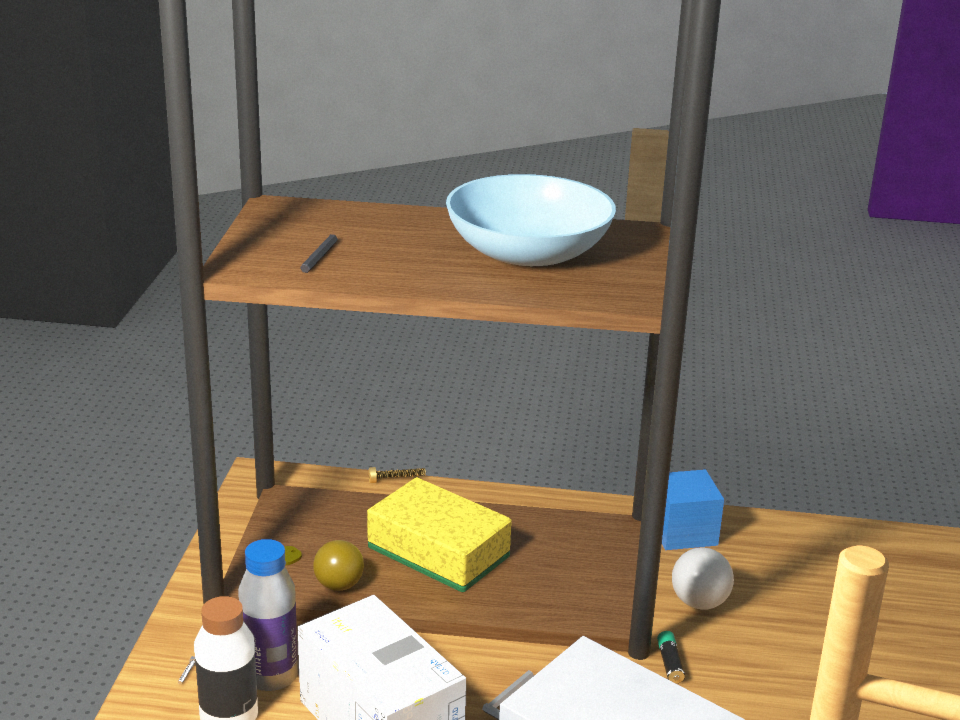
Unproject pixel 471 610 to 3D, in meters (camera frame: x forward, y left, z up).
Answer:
(1.204, 0.007, -0.211)

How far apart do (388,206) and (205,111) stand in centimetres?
319.0

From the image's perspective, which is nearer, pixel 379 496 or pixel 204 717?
pixel 204 717

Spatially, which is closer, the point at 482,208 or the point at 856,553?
the point at 856,553

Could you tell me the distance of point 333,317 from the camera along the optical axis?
3.65 metres

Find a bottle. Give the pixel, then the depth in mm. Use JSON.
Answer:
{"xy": [225, 663], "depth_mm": 1053}

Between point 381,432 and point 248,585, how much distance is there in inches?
81.08

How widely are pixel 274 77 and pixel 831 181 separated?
1.81 m

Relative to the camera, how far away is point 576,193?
3.822 feet

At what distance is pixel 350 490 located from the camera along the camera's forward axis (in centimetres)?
138.5

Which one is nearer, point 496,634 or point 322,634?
point 322,634

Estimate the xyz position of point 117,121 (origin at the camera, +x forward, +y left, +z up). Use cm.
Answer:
(343.9, 87.1, 57.3)

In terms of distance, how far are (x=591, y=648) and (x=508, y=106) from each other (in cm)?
377.7

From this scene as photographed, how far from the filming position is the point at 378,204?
3.990 feet

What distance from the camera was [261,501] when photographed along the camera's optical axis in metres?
1.34

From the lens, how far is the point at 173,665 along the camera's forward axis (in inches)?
45.31

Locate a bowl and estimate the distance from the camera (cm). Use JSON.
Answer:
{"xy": [530, 216], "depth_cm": 117.3}

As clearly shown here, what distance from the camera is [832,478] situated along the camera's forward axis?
3.04m

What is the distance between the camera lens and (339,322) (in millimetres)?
3623
